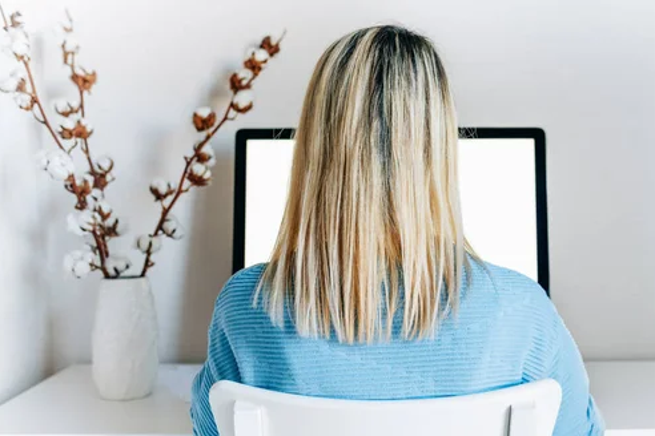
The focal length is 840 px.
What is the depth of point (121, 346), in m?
1.342
